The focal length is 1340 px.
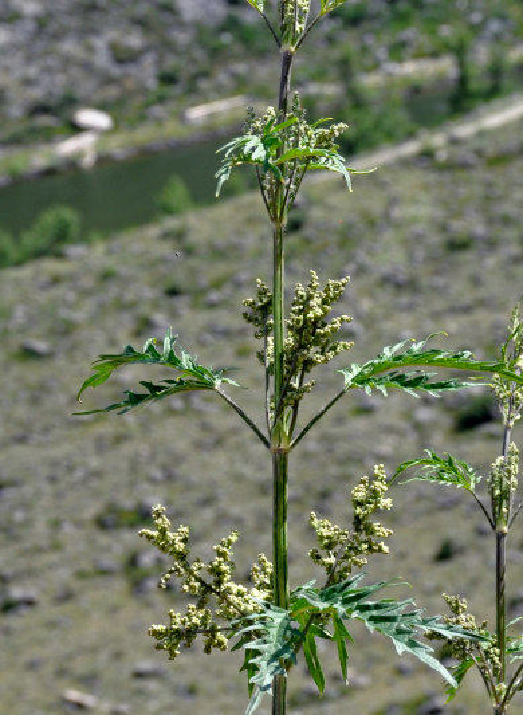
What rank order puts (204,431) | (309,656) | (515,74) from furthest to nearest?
(515,74), (204,431), (309,656)

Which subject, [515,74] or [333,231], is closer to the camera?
[333,231]

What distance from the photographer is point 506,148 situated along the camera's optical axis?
3659 centimetres

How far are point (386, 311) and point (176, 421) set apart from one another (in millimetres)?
5518

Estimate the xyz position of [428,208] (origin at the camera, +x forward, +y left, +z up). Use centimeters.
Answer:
(3299, -411, 366)

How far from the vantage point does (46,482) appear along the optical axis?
24.0 meters

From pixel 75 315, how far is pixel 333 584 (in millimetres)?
28502

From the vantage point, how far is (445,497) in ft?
69.6

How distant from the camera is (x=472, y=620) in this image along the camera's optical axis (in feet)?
8.01

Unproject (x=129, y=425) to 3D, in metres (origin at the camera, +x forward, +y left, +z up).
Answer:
(25.58, 2.50, -1.30)

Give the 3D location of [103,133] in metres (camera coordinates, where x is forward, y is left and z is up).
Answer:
(70.36, 8.07, 11.51)

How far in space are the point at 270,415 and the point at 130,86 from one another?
247ft

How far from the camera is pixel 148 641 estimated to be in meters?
19.2

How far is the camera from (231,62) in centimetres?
7651

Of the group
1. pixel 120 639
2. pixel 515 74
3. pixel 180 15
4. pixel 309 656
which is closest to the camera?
pixel 309 656

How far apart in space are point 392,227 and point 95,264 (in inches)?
286

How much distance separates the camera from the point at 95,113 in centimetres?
7273

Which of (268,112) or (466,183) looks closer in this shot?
(268,112)

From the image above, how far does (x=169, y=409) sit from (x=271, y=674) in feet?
79.5

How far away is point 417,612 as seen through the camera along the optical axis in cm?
210

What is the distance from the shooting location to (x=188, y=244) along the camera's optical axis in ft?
108

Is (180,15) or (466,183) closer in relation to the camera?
(466,183)

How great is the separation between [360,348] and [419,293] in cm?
281
